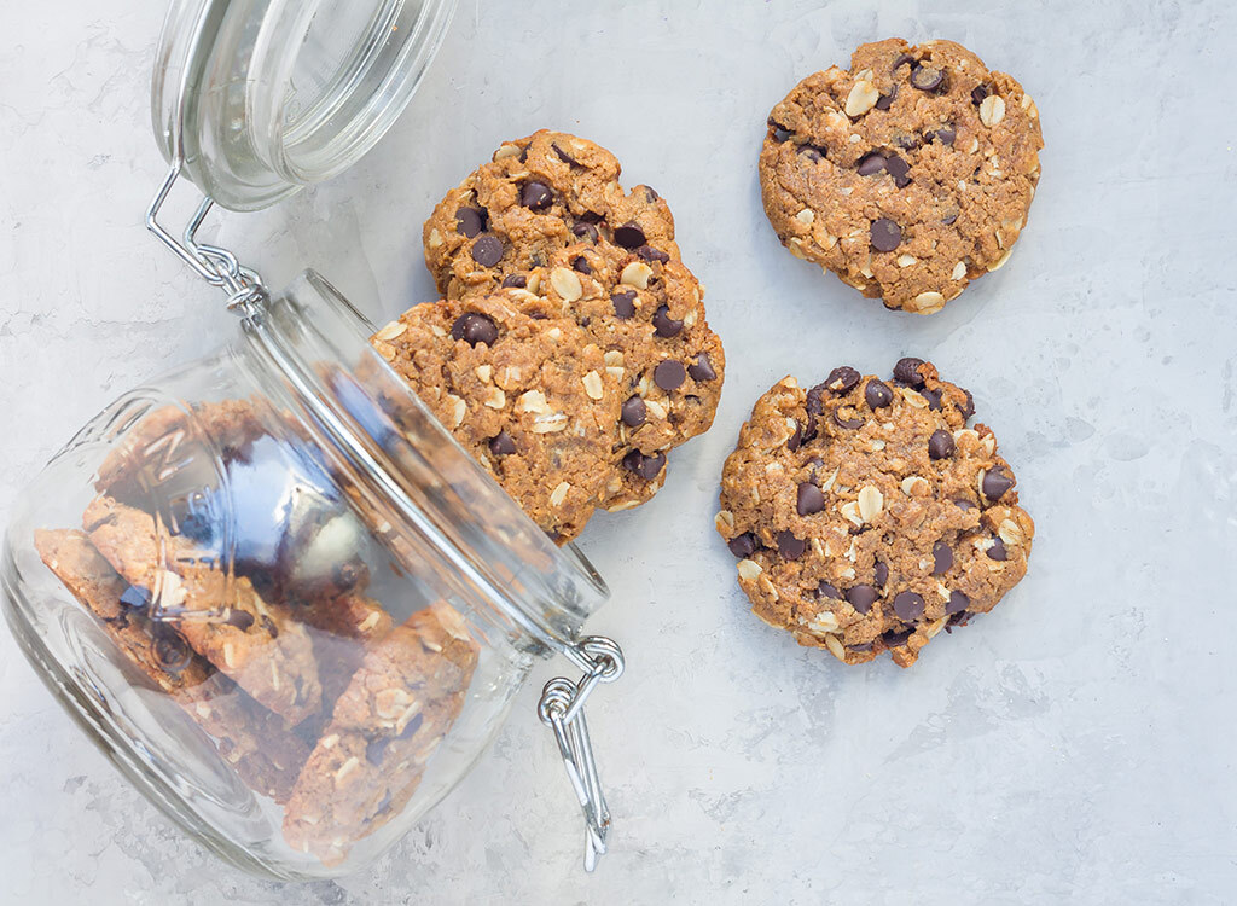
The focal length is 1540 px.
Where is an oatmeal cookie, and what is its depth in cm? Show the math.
Position in the image: (872, 512)
Endpoints: (726, 465), (1026, 562)
Size in the image = sqrt((1026 - 726)**2 + (562 - 465)**2) = 315 px
Physical size ~ 7.6 cm
Distance from the camera = focal length * physical size / size in the image = 1540 * 7.6 / 315 = 37.2 cm
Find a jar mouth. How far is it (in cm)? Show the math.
Position in the image: (418, 468)
Endpoints: (266, 308), (574, 636)
Size in the image = sqrt((574 - 266)**2 + (636 - 308)**2) = 450 px
Physical size ~ 8.5 cm
Distance from the camera = focal length * physical size / size in the image = 1540 * 8.5 / 450 = 29.1 cm
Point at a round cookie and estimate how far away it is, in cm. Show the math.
Position in the image: (591, 283)
Endpoints: (495, 152), (700, 431)
Size in the image = sqrt((700 - 495)**2 + (431 - 152)**2) = 346 px
Physical size ~ 8.0 cm
Distance from the camera = focal length * physical size / size in the image = 1540 * 8.0 / 346 = 35.6 cm
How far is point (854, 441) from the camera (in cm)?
37.0
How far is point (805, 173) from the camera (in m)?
0.371
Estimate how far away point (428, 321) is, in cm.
33.1
